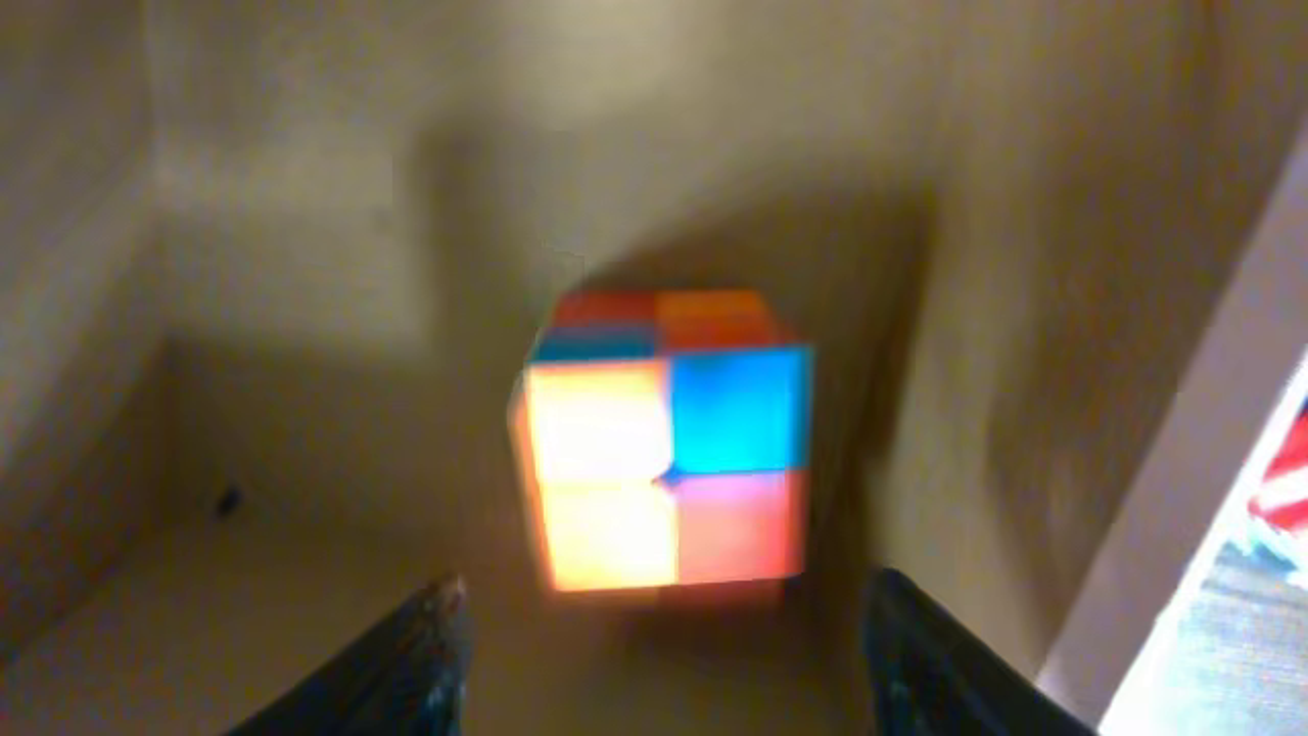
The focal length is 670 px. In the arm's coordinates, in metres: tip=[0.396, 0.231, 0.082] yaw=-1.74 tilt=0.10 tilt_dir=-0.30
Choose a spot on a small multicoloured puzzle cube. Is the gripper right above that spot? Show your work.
Small multicoloured puzzle cube: at (661, 399)
Spot straight below the gripper: (645, 491)
Offset right in the picture ≈ 0.003 m
Offset up in the picture ≈ 0.020 m
Picture right, in the arm's axes = (cos(yaw), sin(yaw)) = (cos(-1.74), sin(-1.74)) = (-0.168, -0.986)
Picture up, in the arm's axes = (-sin(yaw), cos(yaw)) = (0.986, -0.168)
Move = offset right × picture right + offset up × picture up = 0.003 × (-0.168, -0.986) + 0.020 × (0.986, -0.168) = (0.019, -0.006) m
Goal = tip + move = (0.396, 0.231) + (0.019, -0.006) = (0.415, 0.225) m
Distance to move = √(0.019² + (-0.006)²) = 0.01992 m
Lined up (within 0.02 m)? 0.01992 < 0.02, so yes
